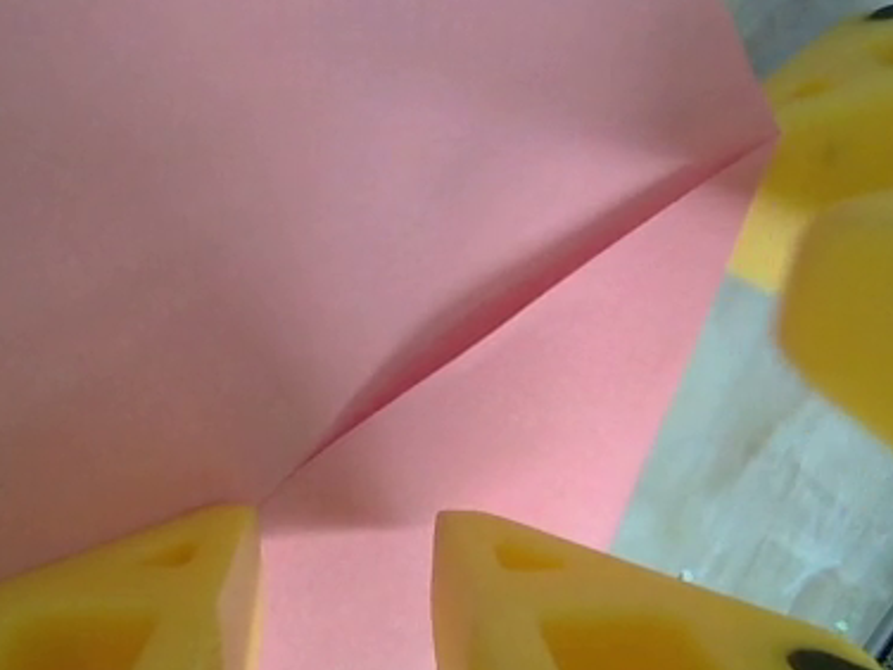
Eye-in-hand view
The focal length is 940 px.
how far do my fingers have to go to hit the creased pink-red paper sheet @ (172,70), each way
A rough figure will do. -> 1 centimetre to the left, 5 centimetres up and 0 centimetres forward in the hand's frame.
